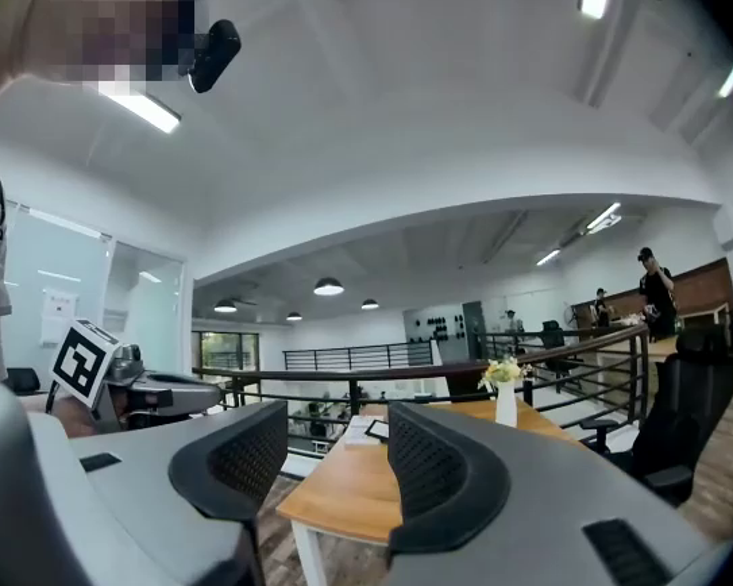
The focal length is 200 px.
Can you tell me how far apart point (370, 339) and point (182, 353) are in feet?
17.803

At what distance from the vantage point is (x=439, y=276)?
637.1 cm

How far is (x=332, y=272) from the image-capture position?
19.459ft

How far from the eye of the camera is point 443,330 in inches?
253.94

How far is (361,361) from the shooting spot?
259.82 inches

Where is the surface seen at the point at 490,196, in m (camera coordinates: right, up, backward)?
(1.011, 0.775, -1.463)

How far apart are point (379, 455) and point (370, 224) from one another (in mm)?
1577

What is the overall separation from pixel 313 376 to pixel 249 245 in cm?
155.4

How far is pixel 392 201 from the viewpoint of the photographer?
1.663m

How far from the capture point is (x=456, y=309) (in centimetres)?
649.7

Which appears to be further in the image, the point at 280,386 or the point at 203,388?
the point at 280,386

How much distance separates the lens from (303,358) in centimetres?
695.3

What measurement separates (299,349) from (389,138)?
272.86 inches

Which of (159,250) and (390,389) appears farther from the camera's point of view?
(390,389)

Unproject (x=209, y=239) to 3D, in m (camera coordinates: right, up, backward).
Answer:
(-2.084, 0.746, -2.244)

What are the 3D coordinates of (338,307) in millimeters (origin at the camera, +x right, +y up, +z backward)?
(-955, -480, -6815)

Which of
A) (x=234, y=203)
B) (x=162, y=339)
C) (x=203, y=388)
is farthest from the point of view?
(x=234, y=203)

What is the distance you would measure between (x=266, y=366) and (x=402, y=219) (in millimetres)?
6951

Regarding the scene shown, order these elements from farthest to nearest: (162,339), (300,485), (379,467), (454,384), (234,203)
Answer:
(454,384) > (234,203) > (162,339) > (379,467) > (300,485)

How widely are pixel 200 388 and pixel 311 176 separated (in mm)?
2320

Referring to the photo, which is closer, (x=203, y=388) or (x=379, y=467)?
(x=203, y=388)

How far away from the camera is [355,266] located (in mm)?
5878

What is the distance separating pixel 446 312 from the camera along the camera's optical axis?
6565mm
